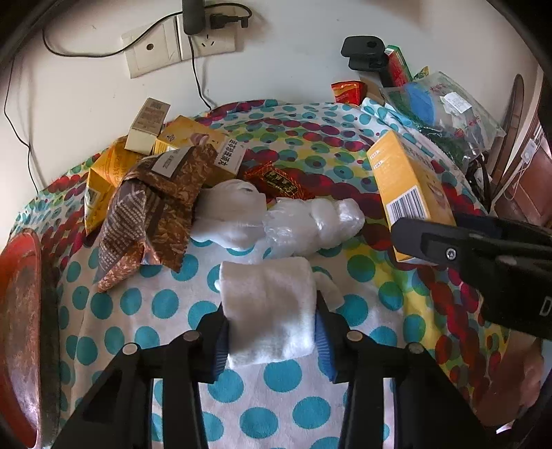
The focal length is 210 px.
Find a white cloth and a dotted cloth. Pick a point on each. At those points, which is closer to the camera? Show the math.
White cloth: at (228, 212), depth: about 14.0 cm
Dotted cloth: at (284, 404), depth: about 10.5 cm
Comparison: 10.5 < 14.0
Answer: dotted cloth
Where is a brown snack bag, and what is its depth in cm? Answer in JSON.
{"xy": [146, 226], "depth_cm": 9.7}
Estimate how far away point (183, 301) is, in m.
0.14
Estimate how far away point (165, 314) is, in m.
0.14
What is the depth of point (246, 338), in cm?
9.3
